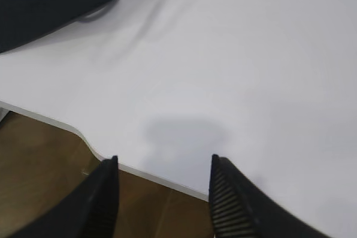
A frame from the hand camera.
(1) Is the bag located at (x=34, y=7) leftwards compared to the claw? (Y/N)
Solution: Y
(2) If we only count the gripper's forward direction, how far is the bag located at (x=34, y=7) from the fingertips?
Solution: 33.4 cm
